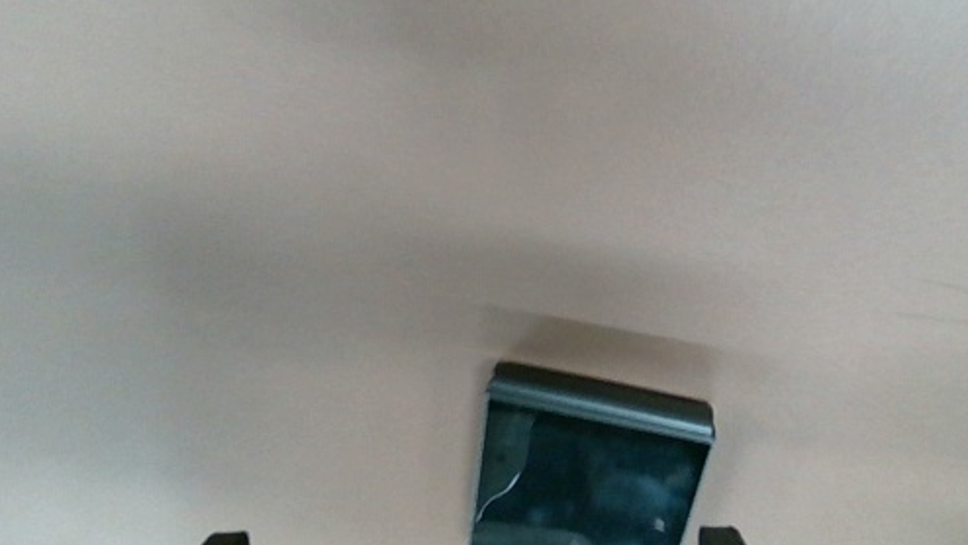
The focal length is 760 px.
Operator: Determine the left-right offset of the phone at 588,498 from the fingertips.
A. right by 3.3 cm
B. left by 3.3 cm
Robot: A. right by 3.3 cm
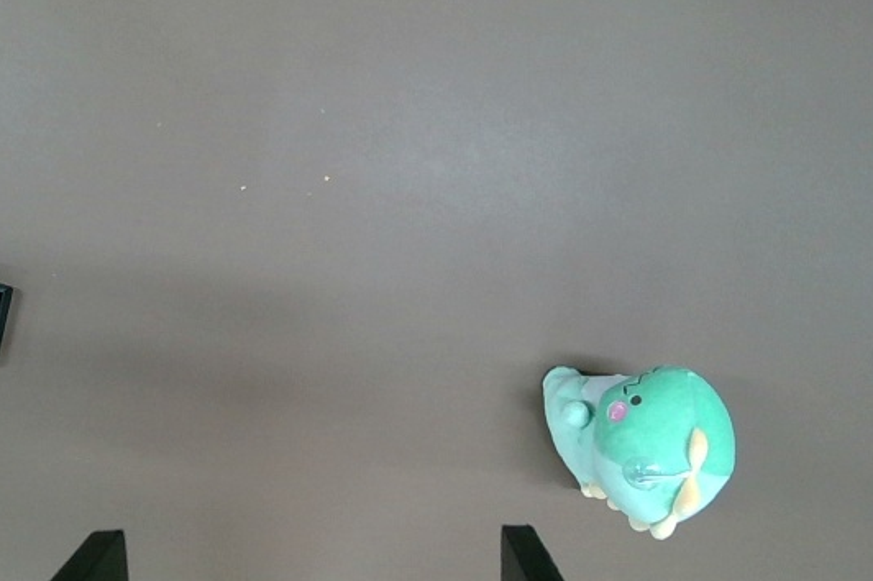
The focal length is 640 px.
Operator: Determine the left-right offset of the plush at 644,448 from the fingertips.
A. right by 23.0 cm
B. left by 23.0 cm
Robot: A. right by 23.0 cm
